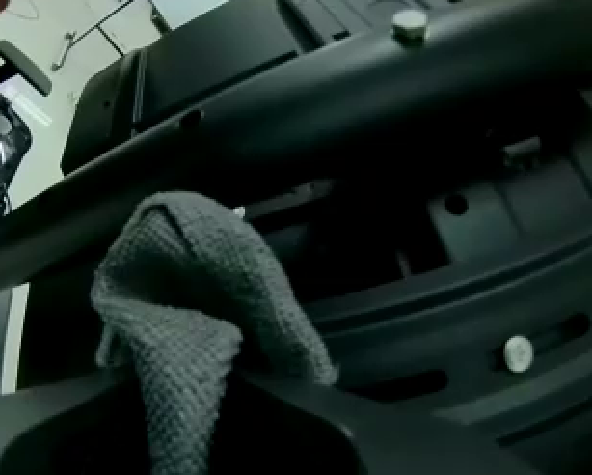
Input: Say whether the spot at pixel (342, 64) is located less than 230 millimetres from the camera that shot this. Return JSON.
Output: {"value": true}
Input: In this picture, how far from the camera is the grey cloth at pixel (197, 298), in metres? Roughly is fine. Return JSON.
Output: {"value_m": 0.09}
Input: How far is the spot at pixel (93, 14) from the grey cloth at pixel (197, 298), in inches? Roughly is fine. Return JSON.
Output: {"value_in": 138}
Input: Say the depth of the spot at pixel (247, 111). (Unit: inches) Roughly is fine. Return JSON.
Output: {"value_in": 4}
